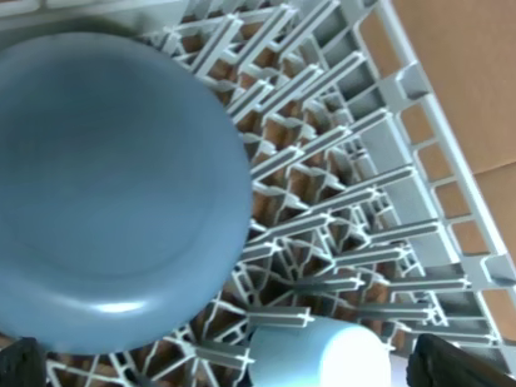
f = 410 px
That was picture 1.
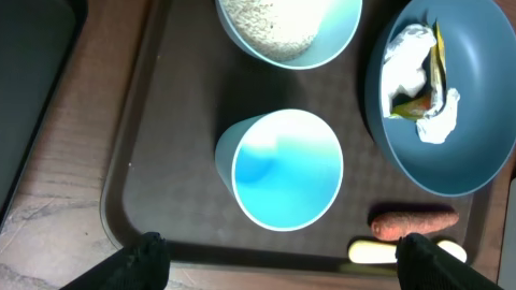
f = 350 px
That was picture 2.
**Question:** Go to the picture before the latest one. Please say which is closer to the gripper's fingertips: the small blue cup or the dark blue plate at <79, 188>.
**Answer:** The dark blue plate.

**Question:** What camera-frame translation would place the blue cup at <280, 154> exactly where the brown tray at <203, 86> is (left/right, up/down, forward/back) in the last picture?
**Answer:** Left 60 mm, up 56 mm and back 17 mm.

